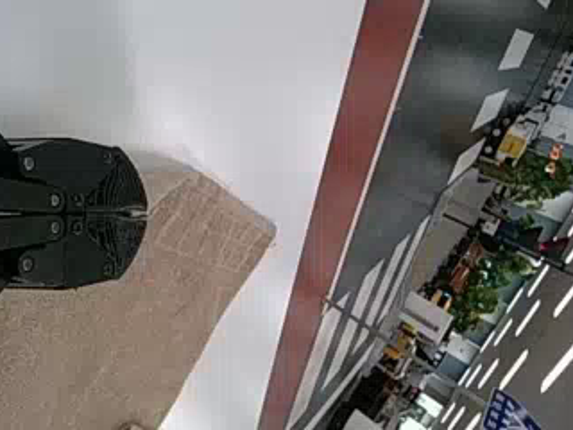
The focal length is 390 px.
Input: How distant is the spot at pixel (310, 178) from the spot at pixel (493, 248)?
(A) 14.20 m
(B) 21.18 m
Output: (A)
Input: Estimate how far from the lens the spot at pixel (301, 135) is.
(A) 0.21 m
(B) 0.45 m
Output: (B)
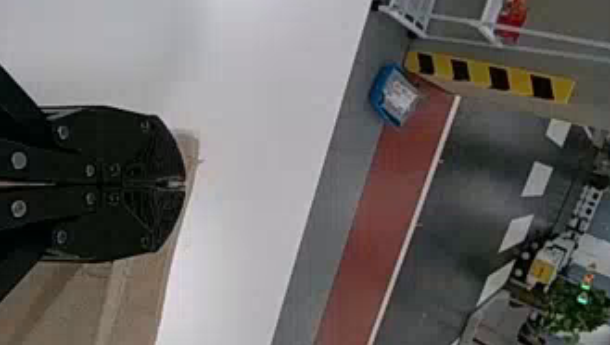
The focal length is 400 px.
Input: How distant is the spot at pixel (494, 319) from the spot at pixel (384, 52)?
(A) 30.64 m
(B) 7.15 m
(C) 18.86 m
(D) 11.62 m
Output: (B)
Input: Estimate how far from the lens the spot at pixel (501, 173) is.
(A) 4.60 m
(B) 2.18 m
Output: (A)
